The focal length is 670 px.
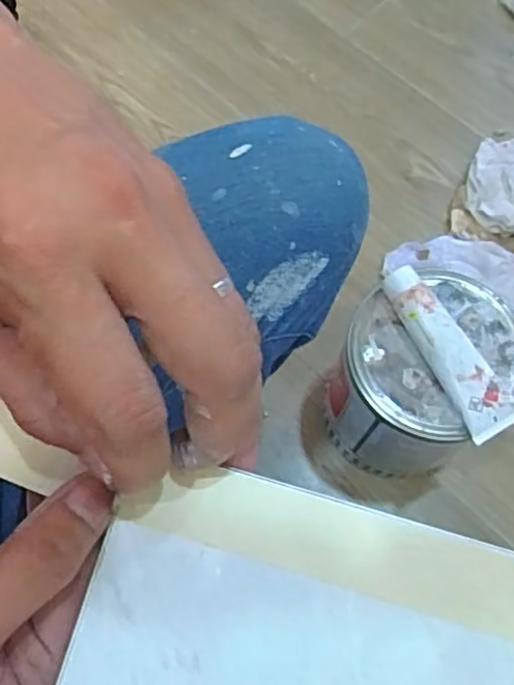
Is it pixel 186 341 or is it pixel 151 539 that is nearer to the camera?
pixel 186 341

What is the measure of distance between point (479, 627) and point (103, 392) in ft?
0.440

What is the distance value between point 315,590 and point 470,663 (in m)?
0.050

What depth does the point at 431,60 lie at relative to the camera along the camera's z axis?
3.152ft

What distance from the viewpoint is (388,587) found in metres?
0.206

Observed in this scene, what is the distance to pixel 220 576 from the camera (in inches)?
8.11

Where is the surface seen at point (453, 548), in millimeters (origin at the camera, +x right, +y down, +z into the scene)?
(61, 65, 209)

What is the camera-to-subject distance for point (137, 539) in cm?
21.0

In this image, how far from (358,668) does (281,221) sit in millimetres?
237

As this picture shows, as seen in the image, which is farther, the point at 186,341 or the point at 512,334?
the point at 512,334

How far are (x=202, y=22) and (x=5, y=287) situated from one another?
0.954m

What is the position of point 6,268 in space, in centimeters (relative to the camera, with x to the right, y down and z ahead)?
(-5.9, -1.7, 15.6)

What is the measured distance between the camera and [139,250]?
16.6 cm

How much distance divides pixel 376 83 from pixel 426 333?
515 millimetres

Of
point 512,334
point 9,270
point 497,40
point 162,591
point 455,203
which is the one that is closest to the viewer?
point 9,270

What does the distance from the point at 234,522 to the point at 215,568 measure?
0.050ft

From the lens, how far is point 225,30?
3.257 ft

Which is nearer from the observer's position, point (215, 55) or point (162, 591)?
point (162, 591)

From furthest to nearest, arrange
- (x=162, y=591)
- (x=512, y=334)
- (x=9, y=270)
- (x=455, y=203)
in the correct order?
(x=455, y=203)
(x=512, y=334)
(x=162, y=591)
(x=9, y=270)

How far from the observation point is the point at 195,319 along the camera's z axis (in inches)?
6.64

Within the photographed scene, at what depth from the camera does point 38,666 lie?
0.206 metres

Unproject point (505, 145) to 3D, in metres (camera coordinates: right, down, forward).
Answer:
(0.328, -0.260, 0.903)

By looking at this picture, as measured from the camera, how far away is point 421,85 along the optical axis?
3.103 feet
